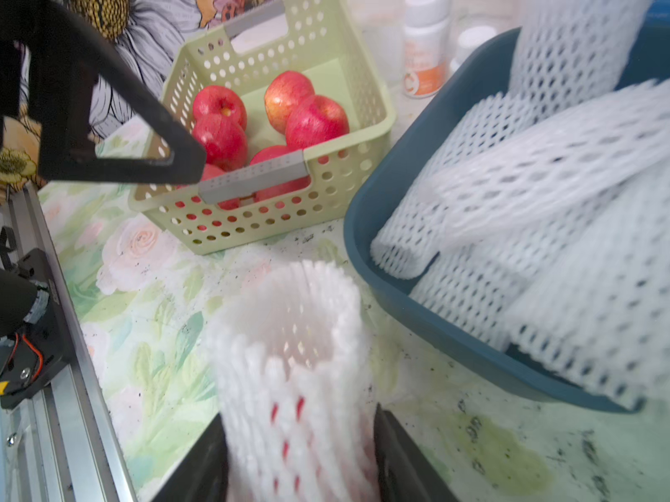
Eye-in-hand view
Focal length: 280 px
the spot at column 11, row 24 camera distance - 9.8 cm
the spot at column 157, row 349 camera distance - 22.7 cm
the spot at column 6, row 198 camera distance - 42.0 cm
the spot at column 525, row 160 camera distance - 13.5 cm
